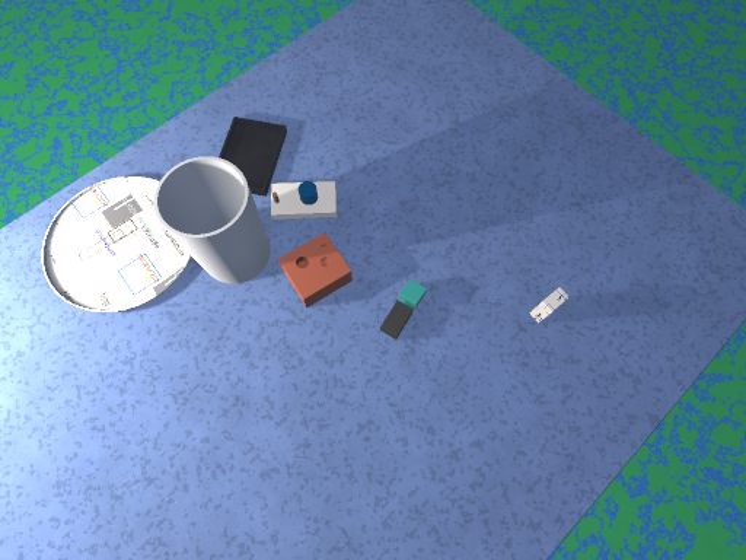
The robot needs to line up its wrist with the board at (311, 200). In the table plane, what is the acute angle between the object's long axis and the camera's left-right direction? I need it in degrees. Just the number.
3
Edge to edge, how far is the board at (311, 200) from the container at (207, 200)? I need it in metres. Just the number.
0.026
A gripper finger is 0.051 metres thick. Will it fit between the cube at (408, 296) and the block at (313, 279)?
yes
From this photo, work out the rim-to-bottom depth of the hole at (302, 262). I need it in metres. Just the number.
0.016
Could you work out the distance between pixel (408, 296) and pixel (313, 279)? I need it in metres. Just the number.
0.148
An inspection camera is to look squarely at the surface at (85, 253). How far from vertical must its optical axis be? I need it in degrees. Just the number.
0
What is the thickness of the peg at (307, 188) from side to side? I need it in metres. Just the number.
0.031
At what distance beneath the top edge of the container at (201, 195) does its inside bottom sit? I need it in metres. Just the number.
0.177
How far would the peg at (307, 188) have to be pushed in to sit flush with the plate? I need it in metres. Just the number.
0.027
